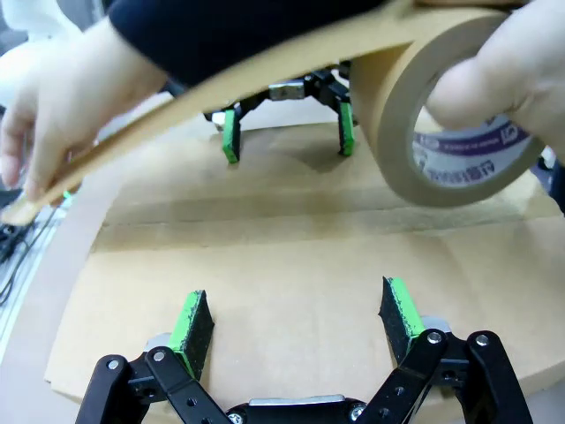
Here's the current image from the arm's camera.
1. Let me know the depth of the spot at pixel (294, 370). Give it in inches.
Maybe 5.1 in.
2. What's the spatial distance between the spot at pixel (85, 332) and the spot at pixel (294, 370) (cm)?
Around 11.7 cm.
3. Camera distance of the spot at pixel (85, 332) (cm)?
It's 14.9 cm away.
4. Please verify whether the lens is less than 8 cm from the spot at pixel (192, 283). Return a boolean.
false
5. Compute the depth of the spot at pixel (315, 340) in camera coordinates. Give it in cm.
Depth: 13.9 cm.
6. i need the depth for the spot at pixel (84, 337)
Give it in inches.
Roughly 5.8 in from the viewpoint.
